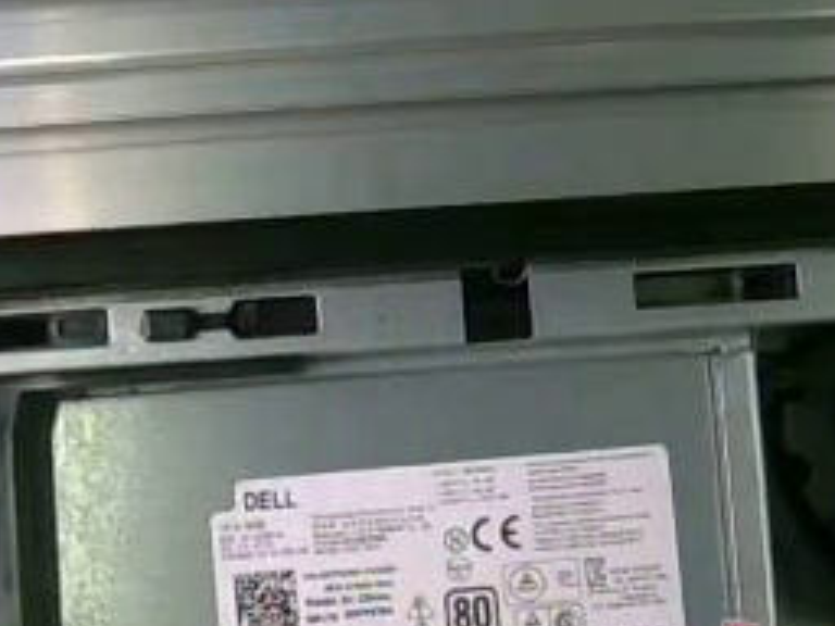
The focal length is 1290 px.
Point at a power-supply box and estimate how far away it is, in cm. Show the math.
Location: (406, 591)
Edge pixels: (59, 624), (765, 570)
Size in pixels = sqrt((765 - 59)^2 + (624 - 570)^2) = 708 px
Real size ≈ 11.8 cm
Depth = focal length * real size / size in pixels = 1290 * 11.8 / 708 = 21.5 cm
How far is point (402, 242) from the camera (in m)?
0.208
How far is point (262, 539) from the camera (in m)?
0.215
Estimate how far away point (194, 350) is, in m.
0.207
